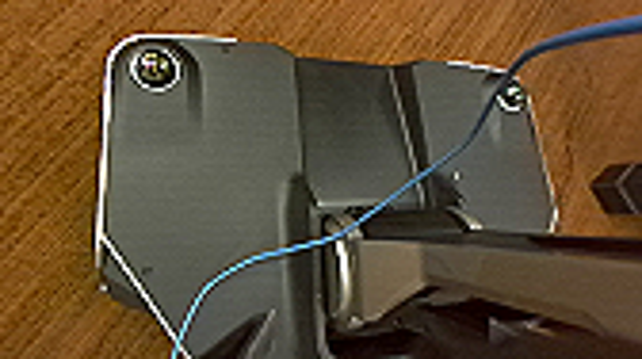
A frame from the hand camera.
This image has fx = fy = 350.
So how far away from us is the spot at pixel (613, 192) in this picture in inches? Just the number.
37.9

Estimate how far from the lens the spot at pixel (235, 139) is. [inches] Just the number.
16.6

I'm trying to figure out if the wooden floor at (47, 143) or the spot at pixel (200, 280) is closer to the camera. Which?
spot at pixel (200, 280)

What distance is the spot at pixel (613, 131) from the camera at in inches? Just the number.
40.6

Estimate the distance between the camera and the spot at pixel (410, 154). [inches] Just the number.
21.0

